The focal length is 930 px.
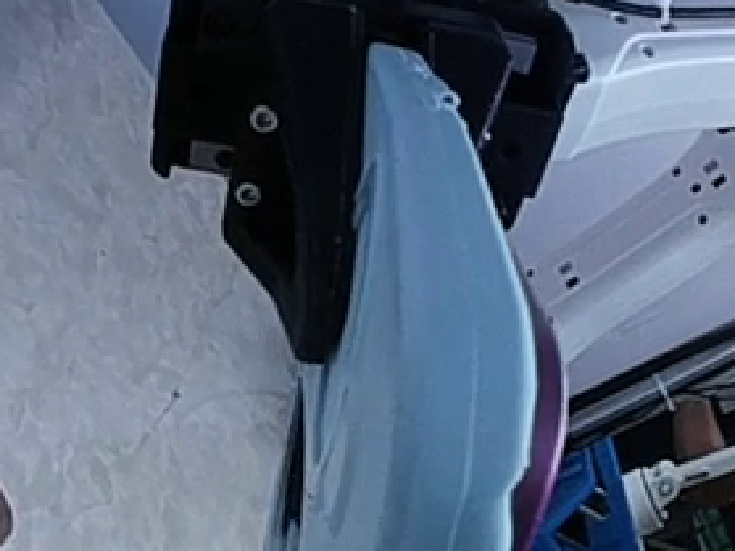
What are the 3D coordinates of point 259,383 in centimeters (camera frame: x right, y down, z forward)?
(-6.9, 7.0, 59.9)

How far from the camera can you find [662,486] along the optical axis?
142.3cm

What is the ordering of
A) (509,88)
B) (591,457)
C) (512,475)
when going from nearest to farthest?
1. (512,475)
2. (509,88)
3. (591,457)

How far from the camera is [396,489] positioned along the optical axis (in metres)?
0.082

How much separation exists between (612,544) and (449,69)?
82.6 centimetres

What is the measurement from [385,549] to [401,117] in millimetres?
73

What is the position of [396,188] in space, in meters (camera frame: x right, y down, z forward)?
(0.004, -0.011, 0.116)

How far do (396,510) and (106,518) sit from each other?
0.347 meters

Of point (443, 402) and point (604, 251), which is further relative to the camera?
point (604, 251)

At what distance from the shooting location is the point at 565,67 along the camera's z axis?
0.236 m

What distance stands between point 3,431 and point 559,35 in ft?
0.875

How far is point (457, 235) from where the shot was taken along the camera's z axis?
104mm

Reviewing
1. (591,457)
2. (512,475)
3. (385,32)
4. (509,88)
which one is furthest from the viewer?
(591,457)

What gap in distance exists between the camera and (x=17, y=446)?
0.363m

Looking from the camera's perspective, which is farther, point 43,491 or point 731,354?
point 731,354

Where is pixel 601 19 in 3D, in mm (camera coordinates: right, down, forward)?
(97, -100, 360)

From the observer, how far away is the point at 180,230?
1.945 feet

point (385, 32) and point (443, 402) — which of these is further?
point (385, 32)

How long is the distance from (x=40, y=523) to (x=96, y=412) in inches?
3.08

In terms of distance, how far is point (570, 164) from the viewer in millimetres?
773

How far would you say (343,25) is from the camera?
0.199m

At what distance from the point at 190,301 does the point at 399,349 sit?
1.584 feet

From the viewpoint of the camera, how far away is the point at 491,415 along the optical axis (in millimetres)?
83
